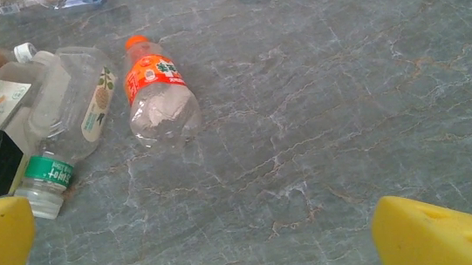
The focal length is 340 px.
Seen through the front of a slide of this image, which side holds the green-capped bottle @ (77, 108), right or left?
Left
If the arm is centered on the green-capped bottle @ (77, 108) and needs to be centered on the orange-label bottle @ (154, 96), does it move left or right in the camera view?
Right
